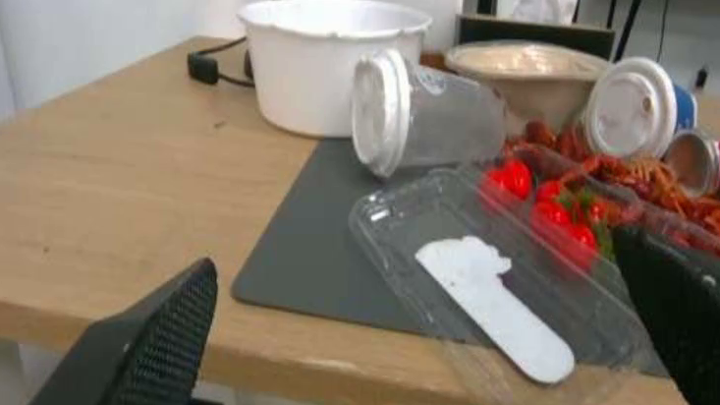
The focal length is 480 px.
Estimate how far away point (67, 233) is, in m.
0.340
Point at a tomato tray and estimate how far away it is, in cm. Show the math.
Location: (508, 290)
Edge pixels: (426, 176), (598, 401)
Apparent size = sqrt((598 - 426)^2 + (401 - 176)^2) = 283 px
True size: about 19.0 cm
Depth = focal length * true size / apparent size = 480 * 19.0 / 283 = 32.2 cm
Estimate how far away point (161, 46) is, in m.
0.897
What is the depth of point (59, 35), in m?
0.917
